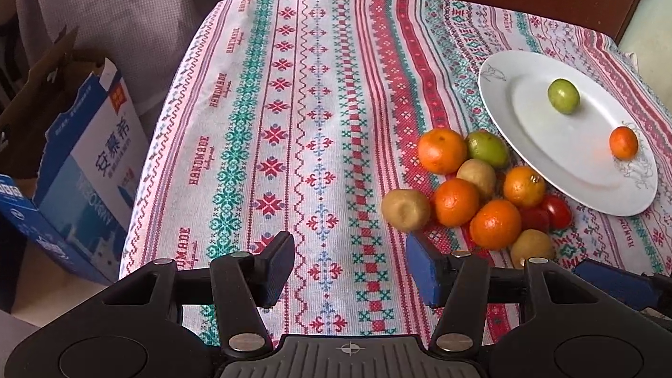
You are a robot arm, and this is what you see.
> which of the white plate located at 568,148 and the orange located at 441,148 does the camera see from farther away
the white plate
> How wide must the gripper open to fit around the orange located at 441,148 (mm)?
33 mm
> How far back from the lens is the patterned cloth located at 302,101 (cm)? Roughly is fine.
27 cm
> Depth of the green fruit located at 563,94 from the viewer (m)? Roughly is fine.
0.29 m
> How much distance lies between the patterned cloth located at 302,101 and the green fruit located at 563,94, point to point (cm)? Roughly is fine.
24 cm
